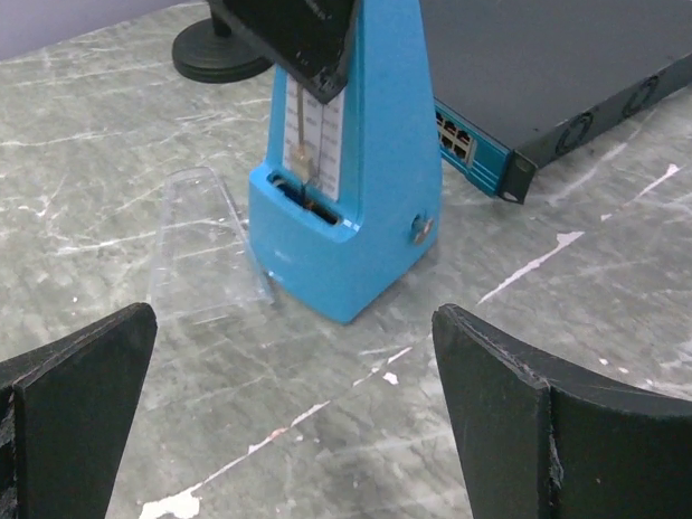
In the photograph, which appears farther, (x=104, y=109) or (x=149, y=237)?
(x=104, y=109)

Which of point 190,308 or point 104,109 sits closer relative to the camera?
point 190,308

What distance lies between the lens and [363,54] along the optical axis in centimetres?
20.0

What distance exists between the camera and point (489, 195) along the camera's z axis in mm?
365

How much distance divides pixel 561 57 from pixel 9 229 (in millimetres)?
452

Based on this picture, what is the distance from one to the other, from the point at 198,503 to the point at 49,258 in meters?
0.20

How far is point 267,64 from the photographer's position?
1.533ft

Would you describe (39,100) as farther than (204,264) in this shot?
Yes

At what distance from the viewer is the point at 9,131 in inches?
16.32

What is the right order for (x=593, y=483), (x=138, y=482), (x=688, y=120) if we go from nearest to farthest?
(x=593, y=483) → (x=138, y=482) → (x=688, y=120)

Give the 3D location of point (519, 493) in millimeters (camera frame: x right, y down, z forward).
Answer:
(32, 43, 92)

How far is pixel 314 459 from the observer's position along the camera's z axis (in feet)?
0.82

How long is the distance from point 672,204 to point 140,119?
0.43 metres

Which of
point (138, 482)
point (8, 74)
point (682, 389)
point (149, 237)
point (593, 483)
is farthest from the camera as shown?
point (8, 74)

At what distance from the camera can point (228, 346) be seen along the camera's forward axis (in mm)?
288

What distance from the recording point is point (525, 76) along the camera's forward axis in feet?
1.26

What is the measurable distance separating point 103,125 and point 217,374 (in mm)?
274

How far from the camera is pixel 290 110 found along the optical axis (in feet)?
0.78

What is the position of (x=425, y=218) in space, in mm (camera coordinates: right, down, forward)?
(48, -25, 301)

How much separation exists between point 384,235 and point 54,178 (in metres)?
0.28

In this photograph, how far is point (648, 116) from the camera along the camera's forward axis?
1.394 ft

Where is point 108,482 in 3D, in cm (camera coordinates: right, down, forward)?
(-5.8, 5.4, 11.4)

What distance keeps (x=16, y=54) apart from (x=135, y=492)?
20.03 inches
